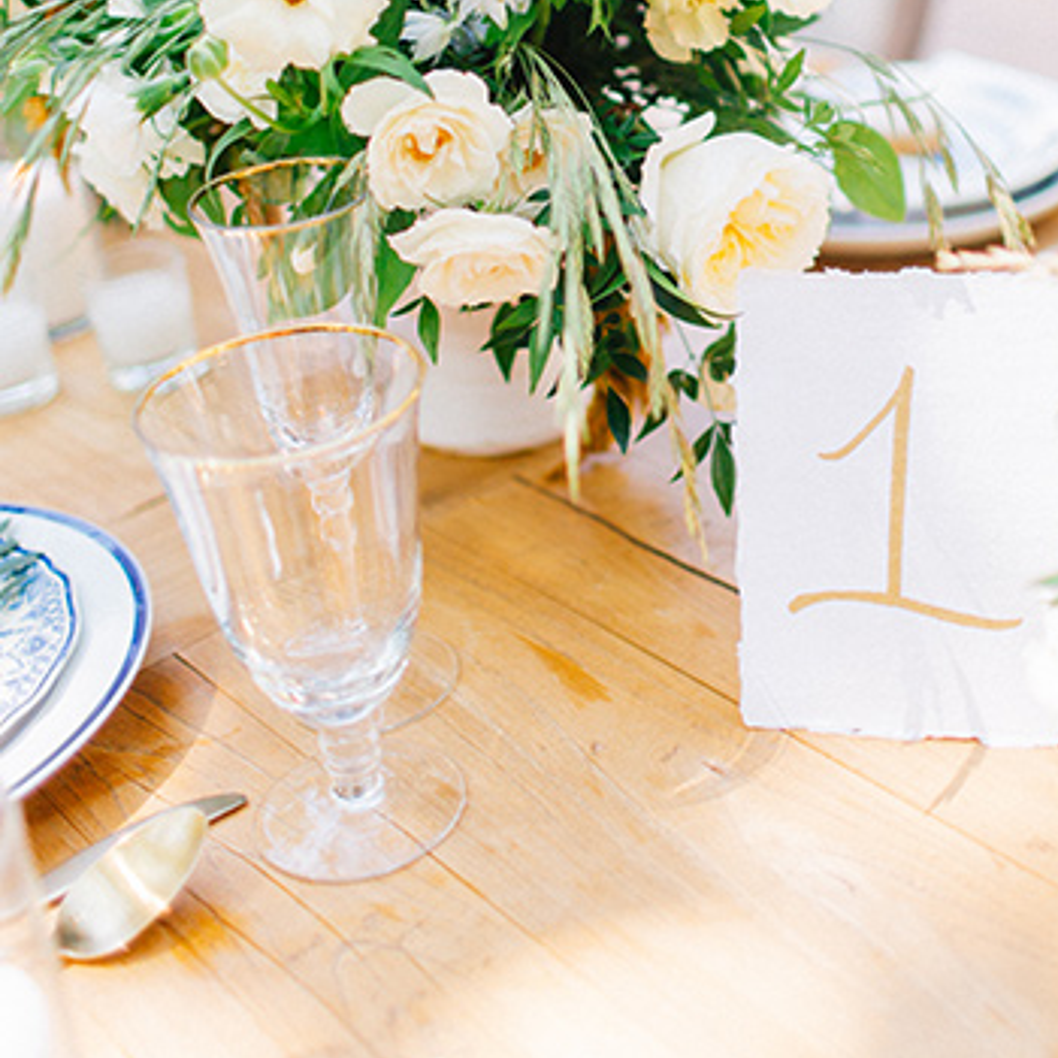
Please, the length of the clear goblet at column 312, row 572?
Around 17.2 centimeters, longest side.
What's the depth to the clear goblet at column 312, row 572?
87.0 centimeters or so.
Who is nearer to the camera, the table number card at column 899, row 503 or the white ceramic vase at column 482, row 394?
It's the table number card.
